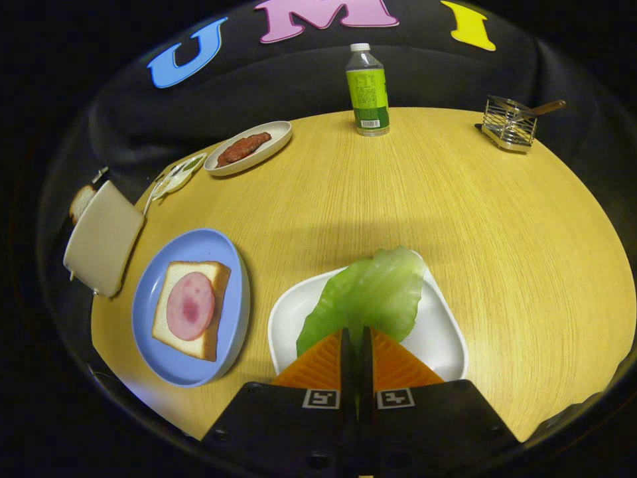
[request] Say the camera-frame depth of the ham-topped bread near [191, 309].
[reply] 18.5cm
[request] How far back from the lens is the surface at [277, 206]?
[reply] 28.4cm
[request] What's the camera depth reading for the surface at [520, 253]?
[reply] 15.4cm
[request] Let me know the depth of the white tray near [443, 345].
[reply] 13.0cm
